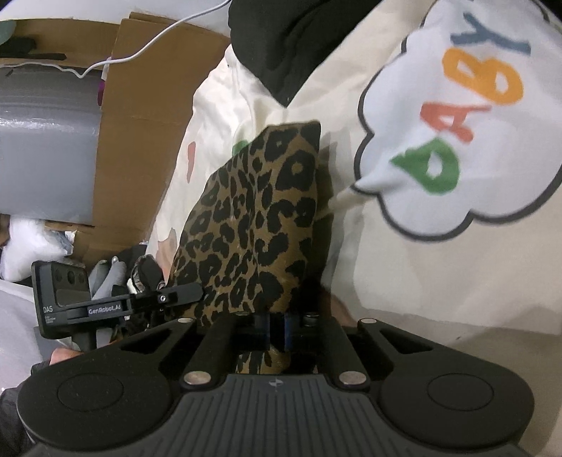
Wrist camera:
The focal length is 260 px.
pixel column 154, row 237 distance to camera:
67.2 cm
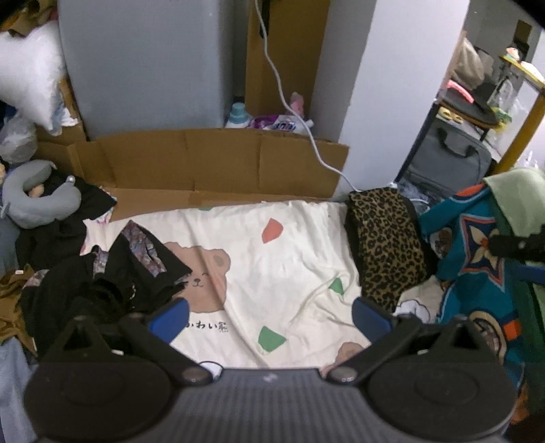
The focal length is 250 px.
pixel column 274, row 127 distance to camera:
70.8 cm
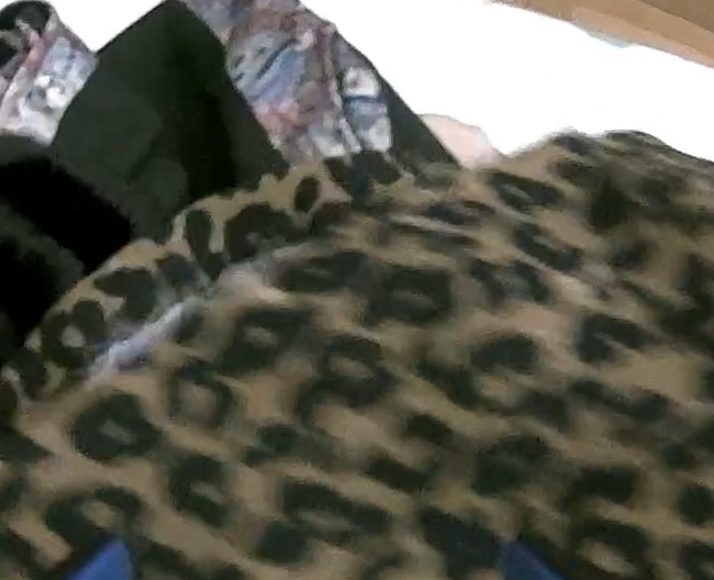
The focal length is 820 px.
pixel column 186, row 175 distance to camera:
33.3 cm
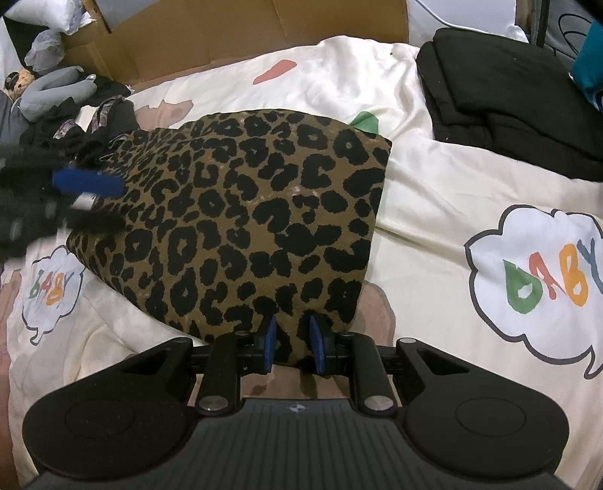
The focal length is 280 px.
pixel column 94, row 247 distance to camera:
23.1 cm
